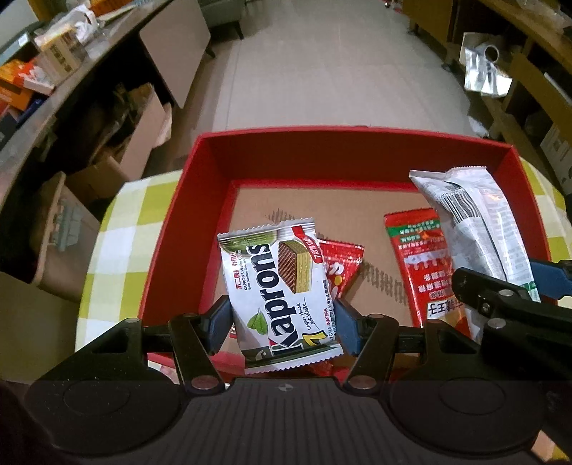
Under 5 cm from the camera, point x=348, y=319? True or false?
false
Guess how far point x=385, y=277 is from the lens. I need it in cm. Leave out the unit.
20.7
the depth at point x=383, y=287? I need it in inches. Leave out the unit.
8.0
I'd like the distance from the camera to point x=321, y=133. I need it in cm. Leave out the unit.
20.3
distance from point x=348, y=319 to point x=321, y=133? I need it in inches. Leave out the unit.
5.9
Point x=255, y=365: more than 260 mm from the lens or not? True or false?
false
